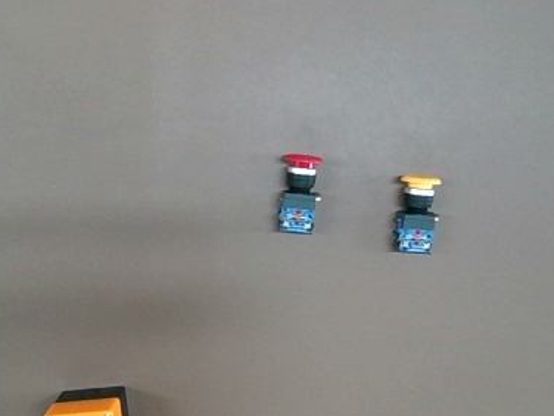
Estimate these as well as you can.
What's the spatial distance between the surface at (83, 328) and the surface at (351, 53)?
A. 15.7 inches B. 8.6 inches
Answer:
A. 15.7 inches
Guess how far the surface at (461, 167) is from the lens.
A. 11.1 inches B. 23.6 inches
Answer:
B. 23.6 inches
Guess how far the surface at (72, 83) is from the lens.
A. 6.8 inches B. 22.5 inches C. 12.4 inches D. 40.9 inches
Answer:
B. 22.5 inches
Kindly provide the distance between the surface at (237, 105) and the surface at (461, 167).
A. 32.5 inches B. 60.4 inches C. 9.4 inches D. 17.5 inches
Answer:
C. 9.4 inches
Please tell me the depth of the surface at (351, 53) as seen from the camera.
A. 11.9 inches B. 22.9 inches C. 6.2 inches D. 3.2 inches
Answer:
B. 22.9 inches
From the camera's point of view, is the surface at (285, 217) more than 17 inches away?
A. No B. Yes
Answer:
B. Yes
